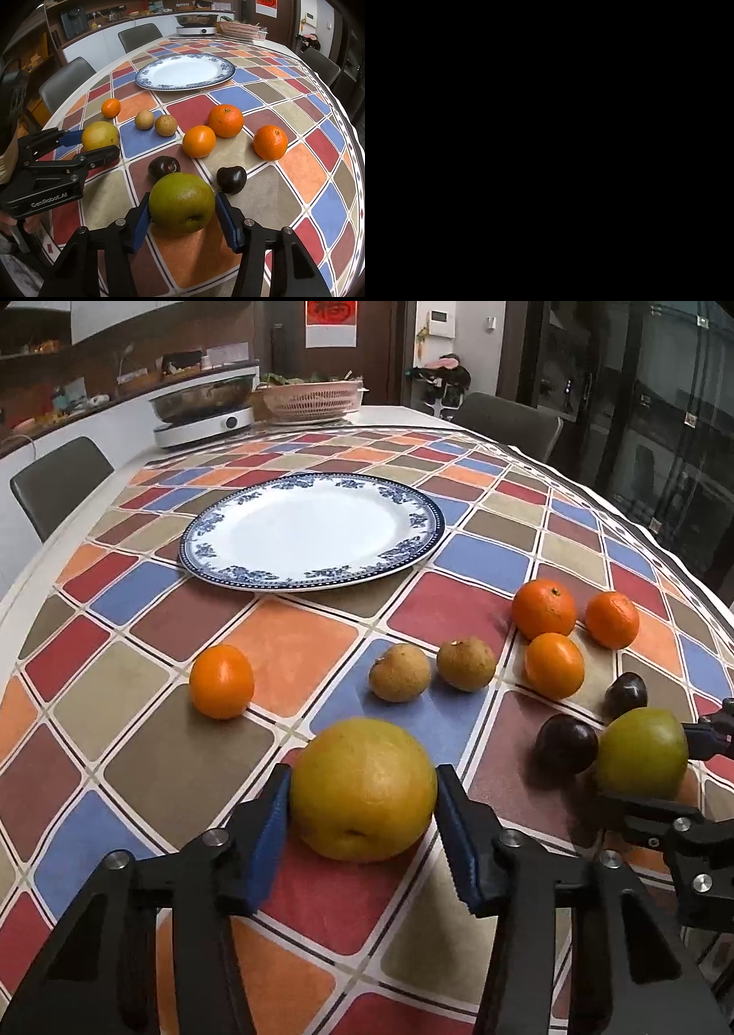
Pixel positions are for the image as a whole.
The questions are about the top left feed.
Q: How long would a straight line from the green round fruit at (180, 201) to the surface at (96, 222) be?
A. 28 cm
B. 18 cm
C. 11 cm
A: C
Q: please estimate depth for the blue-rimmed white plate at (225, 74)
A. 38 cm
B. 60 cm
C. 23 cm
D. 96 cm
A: C
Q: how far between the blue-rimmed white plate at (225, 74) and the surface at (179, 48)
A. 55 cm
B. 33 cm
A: B
